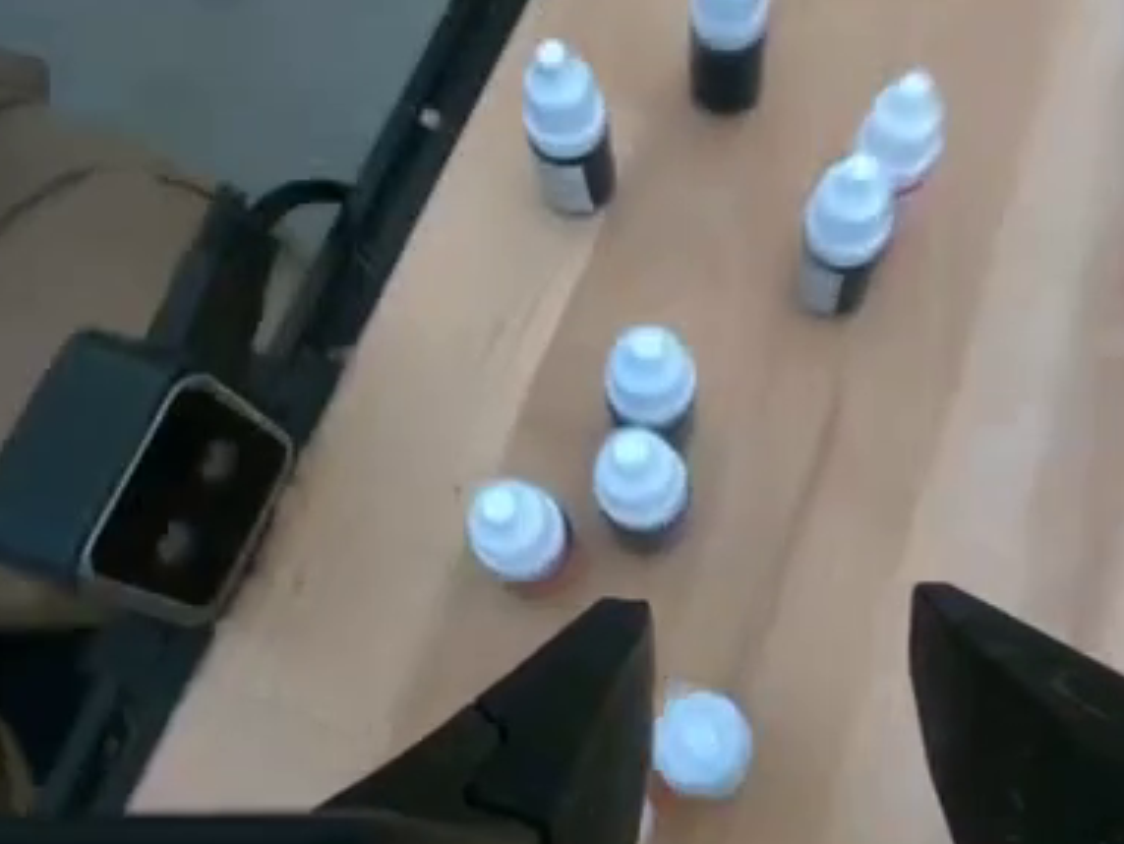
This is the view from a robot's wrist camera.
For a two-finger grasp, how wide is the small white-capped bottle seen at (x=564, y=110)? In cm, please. 1.7 cm
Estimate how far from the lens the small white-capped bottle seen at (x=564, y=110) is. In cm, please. 20.5 cm
